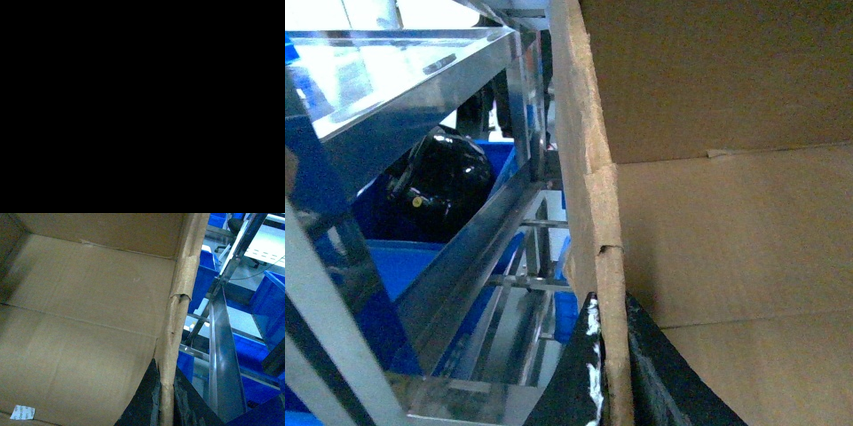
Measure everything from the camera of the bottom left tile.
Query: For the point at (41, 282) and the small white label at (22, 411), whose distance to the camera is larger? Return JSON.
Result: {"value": "point at (41, 282)"}
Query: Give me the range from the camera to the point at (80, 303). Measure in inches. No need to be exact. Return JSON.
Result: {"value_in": 11}
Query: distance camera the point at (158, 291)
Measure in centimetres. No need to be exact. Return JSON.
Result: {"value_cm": 30}
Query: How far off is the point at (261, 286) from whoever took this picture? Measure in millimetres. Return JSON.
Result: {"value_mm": 815}
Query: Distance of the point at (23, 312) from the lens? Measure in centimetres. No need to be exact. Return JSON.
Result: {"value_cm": 28}
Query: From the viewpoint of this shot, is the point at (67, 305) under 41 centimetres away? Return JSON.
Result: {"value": true}
